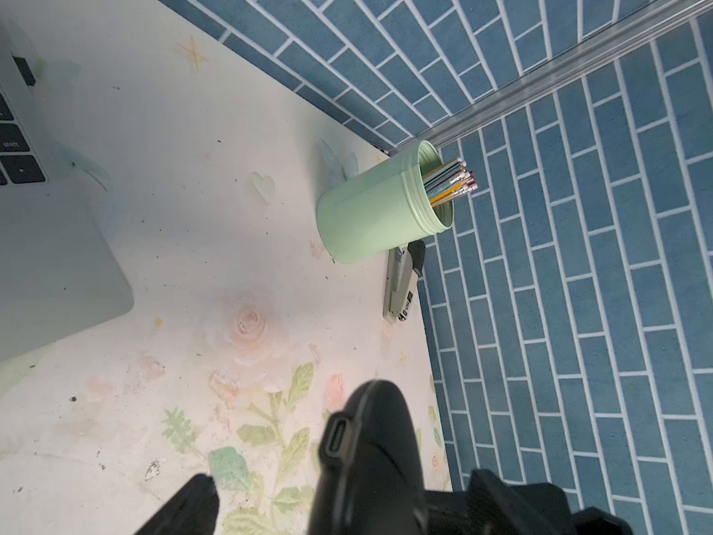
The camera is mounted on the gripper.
Along where the gripper points, the separation between its tips and the laptop is 4 in.
Before approaching the laptop, the arm must first move 8 in left and 1 in up.
